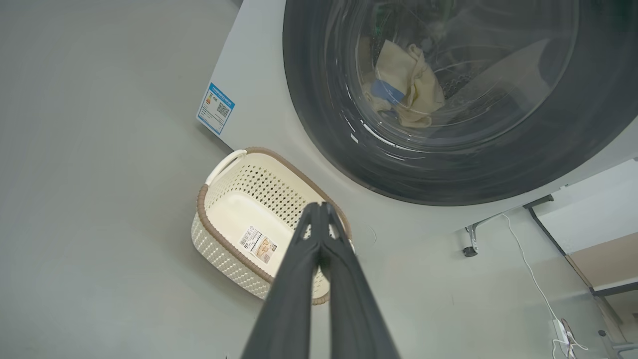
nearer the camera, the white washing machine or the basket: The white washing machine.
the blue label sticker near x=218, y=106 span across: 6.9 cm.
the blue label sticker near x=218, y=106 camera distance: 53.9 cm.
